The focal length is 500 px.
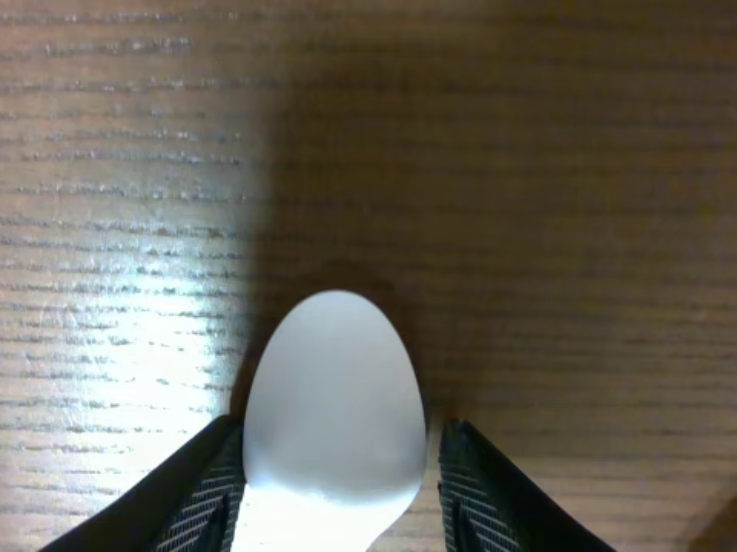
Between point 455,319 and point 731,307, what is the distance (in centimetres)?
4.9

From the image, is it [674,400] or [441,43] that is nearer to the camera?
[441,43]

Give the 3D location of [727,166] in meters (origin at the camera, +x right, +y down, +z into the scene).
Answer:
(0.059, -0.018, 0.085)

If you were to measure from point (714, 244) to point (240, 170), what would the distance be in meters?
0.082

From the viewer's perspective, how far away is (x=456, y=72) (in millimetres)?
79

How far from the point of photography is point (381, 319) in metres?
0.089

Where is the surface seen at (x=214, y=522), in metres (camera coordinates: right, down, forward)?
(-0.025, 0.040, 0.079)

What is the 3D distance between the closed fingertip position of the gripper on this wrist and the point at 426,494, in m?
0.022

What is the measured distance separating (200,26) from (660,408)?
0.351ft

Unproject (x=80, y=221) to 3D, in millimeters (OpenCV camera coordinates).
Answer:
(-51, -10, 84)

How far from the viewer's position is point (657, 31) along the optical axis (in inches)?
3.07

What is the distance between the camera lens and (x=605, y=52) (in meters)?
0.079

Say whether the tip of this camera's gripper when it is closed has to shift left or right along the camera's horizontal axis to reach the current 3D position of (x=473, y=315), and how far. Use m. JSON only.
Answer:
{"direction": "right", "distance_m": 0.024}

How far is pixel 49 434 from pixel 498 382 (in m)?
0.090

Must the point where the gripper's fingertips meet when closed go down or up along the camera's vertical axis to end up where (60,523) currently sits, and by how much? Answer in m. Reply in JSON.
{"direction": "down", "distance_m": 0.019}

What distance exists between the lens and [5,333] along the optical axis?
90mm

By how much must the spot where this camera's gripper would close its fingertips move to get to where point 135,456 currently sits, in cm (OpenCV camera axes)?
(-4.2, 0.2, 0.4)

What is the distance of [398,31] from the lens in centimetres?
7.7

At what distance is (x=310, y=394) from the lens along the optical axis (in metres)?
0.088

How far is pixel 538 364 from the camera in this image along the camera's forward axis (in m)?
0.095

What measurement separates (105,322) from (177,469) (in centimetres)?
3.7

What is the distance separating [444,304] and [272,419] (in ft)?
0.122

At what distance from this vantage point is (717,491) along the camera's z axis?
0.105 metres
